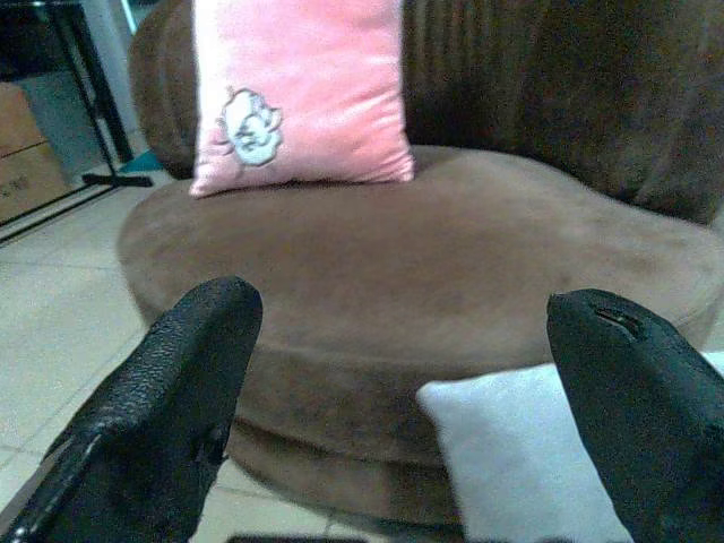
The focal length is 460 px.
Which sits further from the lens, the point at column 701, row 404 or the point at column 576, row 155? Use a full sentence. Between the point at column 576, row 155 and the point at column 701, row 404, the more distant from the lens is the point at column 576, row 155.
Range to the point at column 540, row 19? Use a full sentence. The range from the camera to the point at column 540, row 19 is 657 millimeters.
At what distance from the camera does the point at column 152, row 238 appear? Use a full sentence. The depth at the point at column 152, row 238 is 550 millimeters.
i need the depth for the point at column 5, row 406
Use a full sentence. Looking through the camera, the point at column 5, row 406 is about 855 millimeters away.
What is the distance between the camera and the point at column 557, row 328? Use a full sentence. The z-distance from the camera to the point at column 557, row 328 is 98 millimeters.
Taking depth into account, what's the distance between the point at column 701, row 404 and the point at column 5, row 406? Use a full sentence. Measured in 3D, the distance from the point at column 701, row 404 to the point at column 5, row 406 is 1100 millimeters.
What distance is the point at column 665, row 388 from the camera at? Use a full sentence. The picture puts the point at column 665, row 388 at a depth of 66 millimeters.
